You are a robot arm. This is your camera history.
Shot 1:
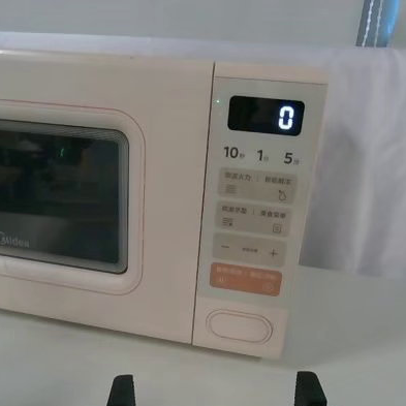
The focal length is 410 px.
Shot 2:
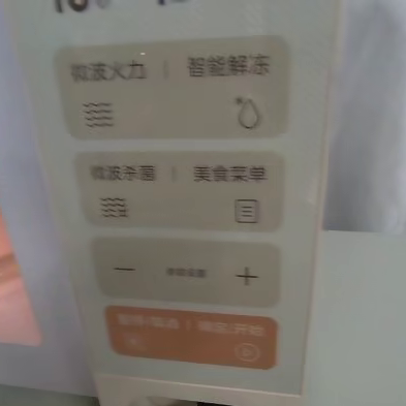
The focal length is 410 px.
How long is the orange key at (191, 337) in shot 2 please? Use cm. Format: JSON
{"answer_cm": 5.8}
